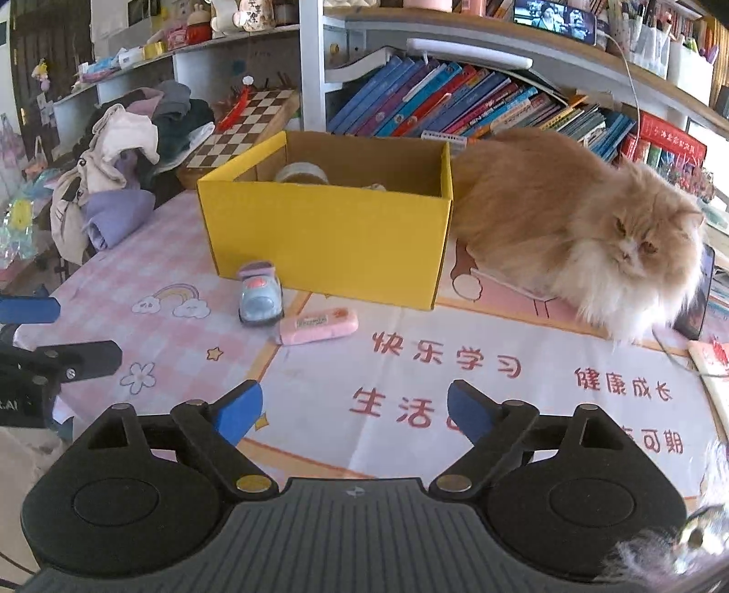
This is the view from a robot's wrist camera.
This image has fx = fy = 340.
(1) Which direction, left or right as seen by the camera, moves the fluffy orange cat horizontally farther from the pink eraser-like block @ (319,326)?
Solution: right
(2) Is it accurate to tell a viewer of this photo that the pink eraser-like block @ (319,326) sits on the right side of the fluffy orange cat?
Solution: no
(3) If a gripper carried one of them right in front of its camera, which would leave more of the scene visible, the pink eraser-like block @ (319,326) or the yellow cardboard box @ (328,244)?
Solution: the pink eraser-like block
